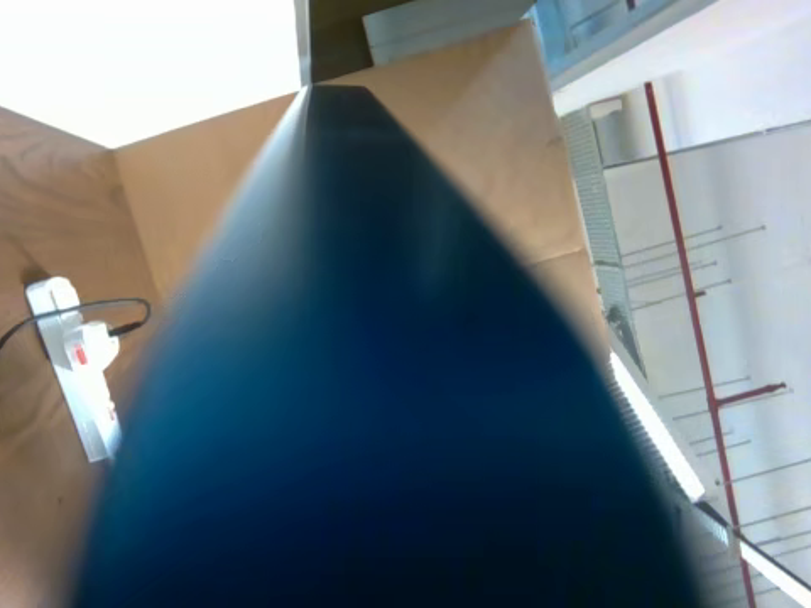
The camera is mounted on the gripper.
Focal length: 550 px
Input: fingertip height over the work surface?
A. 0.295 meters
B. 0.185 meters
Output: A. 0.295 meters
